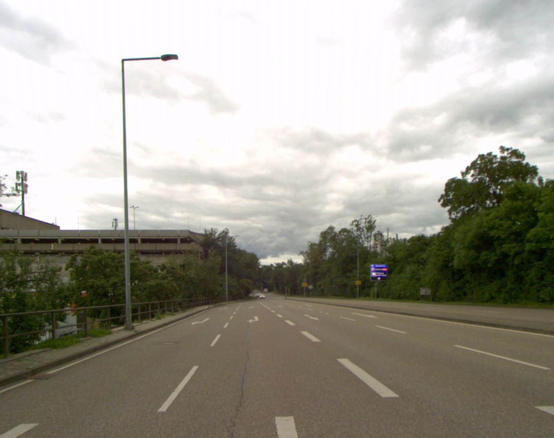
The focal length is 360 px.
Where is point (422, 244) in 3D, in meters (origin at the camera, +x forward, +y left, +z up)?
(44.23, -17.57, -3.27)

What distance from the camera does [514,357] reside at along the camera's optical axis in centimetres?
803

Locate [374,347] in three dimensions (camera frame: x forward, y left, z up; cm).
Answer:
(1008, -286, -373)

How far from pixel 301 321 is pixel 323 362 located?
38.2 feet

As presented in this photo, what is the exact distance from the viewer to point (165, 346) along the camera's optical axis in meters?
11.3

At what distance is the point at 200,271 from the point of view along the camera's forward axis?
4677 cm

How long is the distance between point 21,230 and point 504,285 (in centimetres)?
8172

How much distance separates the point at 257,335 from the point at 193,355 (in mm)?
4369

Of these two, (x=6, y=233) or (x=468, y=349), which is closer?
(x=468, y=349)

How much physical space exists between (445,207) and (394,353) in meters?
31.9

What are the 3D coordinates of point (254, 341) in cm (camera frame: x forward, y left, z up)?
(1162, 77, -414)

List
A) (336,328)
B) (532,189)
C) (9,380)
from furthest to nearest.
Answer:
(532,189) > (336,328) > (9,380)

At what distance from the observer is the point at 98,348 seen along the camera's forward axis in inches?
407

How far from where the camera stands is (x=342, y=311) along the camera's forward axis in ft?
87.9

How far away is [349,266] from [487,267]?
123 ft

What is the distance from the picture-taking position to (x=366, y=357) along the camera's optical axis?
859cm

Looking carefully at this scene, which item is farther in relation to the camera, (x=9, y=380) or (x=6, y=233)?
(x=6, y=233)

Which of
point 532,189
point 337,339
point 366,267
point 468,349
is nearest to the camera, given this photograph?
point 468,349

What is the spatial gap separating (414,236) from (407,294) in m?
7.88

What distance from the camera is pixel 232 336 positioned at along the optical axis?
13.4 metres

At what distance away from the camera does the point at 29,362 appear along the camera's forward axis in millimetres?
7866

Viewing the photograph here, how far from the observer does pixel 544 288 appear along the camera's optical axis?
76.2 ft

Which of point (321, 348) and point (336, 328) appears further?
point (336, 328)
